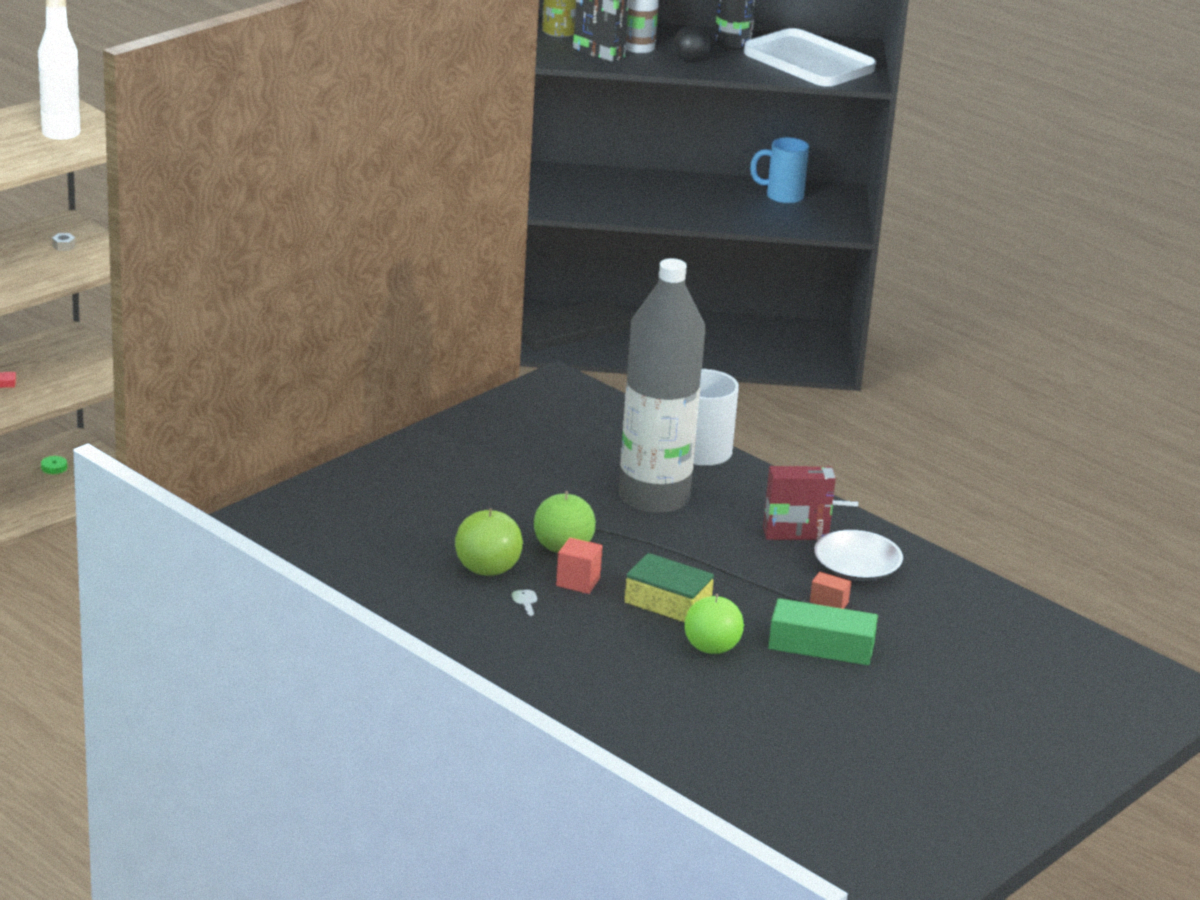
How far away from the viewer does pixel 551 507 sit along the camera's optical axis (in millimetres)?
3138

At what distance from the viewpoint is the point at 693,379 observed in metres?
3.192

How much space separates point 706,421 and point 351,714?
0.730 metres

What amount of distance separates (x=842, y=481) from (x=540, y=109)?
0.961 m

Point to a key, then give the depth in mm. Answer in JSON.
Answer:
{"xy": [525, 600], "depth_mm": 3067}

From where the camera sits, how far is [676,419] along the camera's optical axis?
3204 millimetres

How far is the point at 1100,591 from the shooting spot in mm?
4558

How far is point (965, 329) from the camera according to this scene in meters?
5.395

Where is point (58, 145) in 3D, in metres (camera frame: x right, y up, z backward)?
(-0.865, 0.486, -4.303)

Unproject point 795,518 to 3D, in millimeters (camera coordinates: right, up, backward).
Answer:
(233, -82, -3211)

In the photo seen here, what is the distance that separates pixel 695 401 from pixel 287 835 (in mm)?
709

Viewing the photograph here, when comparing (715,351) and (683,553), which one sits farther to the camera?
(715,351)

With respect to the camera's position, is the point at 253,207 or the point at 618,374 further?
the point at 618,374

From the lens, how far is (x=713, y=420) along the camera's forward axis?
334.1 centimetres

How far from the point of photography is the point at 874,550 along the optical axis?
10.502 feet

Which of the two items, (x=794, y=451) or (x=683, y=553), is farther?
(x=794, y=451)

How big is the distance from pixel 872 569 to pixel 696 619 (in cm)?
29.5

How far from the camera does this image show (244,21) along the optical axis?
304.8cm
